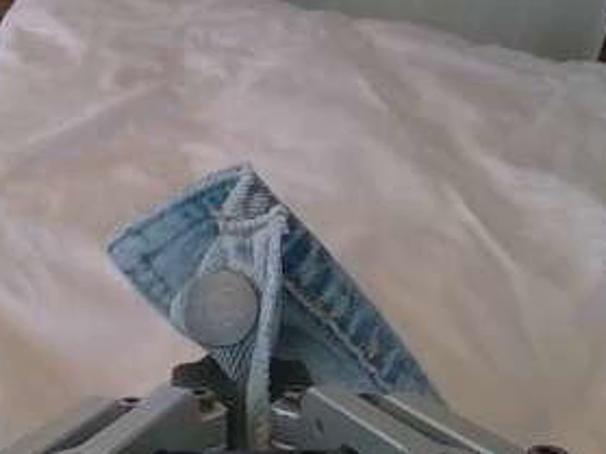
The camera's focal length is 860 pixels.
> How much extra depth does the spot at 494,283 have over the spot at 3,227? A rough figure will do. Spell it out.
one hundred seven millimetres
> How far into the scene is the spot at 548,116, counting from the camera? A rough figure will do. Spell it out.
one thousand one hundred sixty-eight millimetres
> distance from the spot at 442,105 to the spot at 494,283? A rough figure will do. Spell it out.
four hundred ninety-three millimetres
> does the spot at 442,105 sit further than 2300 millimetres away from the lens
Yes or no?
no
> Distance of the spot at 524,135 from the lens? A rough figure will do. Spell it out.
one thousand forty-eight millimetres
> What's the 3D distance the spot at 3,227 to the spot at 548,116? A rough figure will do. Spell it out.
eight hundred thirty-three millimetres
